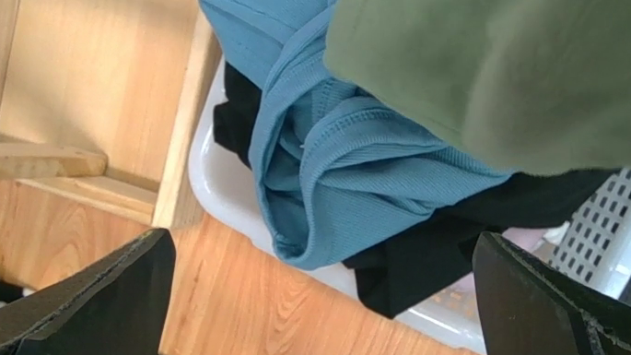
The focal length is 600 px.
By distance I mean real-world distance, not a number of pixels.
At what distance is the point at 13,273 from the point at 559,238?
1.578ft

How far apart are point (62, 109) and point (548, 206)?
0.42 meters

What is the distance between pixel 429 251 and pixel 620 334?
0.24m

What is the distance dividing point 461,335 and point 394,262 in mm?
60

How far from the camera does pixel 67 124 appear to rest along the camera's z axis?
53.4 cm

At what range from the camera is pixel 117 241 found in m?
0.53

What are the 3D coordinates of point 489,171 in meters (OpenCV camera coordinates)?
(0.094, -0.003, 0.319)

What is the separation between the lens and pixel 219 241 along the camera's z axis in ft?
1.65

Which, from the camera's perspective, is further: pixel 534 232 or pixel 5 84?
pixel 5 84

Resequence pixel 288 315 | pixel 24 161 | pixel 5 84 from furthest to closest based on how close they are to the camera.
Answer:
pixel 5 84
pixel 288 315
pixel 24 161

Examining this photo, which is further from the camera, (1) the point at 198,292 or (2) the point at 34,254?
(2) the point at 34,254

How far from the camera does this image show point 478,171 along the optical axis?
0.32 meters

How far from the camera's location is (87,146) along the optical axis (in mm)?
530

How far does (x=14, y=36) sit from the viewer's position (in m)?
0.55

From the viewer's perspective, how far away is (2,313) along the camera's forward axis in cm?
9.3

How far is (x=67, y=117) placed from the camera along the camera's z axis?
0.53m

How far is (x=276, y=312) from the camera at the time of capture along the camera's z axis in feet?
1.60

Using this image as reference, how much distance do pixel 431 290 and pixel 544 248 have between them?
116 millimetres

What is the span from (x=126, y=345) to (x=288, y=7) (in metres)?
0.24

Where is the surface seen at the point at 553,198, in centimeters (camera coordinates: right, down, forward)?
(13.1, 1.2, 32.6)

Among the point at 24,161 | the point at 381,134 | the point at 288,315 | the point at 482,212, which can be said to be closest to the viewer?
the point at 381,134

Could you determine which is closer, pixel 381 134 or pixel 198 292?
pixel 381 134

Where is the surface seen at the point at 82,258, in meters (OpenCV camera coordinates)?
(-0.210, 0.073, 0.542)
